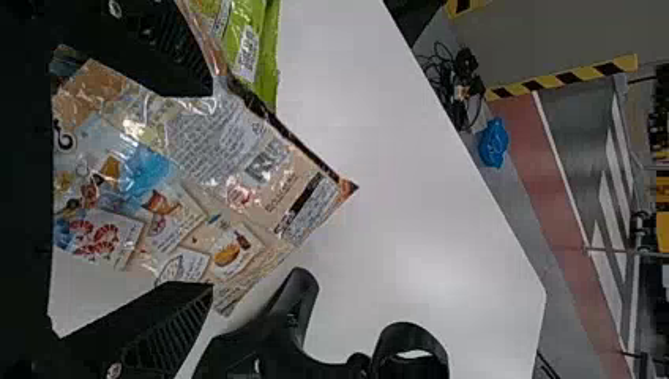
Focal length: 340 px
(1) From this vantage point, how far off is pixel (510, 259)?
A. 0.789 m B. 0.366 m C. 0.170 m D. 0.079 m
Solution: A
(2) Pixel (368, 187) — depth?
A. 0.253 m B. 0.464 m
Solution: B
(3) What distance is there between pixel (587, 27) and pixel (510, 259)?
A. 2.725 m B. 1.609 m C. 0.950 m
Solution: B
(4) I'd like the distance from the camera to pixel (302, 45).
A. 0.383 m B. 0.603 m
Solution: A
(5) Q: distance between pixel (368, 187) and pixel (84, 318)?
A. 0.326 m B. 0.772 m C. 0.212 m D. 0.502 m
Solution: A
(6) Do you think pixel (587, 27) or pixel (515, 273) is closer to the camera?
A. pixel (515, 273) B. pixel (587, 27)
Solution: A
